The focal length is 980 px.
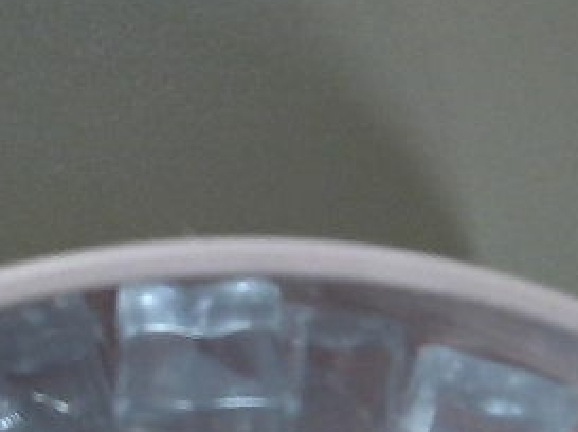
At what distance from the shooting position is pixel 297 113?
197mm

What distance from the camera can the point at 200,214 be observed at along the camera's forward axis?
194 mm

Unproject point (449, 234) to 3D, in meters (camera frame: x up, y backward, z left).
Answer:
(-0.004, -0.208, -0.033)

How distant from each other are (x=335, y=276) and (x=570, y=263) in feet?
0.32

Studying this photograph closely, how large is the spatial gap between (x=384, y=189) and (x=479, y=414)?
0.229 ft

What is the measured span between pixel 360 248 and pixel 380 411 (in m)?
0.06

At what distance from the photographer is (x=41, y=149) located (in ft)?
0.61

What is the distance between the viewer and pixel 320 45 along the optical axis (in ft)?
0.64

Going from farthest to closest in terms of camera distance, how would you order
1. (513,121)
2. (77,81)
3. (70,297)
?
1. (513,121)
2. (77,81)
3. (70,297)

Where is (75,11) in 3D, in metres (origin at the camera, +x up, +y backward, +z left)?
(0.039, -0.183, 0.041)

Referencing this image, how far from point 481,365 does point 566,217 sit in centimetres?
8.1

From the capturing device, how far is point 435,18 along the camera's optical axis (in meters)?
0.20

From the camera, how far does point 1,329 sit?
0.12 meters

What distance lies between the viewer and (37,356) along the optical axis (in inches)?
4.93

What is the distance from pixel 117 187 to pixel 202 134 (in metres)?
0.02

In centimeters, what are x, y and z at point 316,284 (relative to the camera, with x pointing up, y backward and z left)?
(-0.9, -13.4, -0.4)

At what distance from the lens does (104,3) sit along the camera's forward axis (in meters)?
0.18

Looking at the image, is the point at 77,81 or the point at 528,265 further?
the point at 528,265

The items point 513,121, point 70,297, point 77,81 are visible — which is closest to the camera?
point 70,297

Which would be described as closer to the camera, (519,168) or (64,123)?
(64,123)

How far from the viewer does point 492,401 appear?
14.2cm

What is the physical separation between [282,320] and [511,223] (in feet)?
0.30

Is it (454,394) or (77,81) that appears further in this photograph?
(77,81)
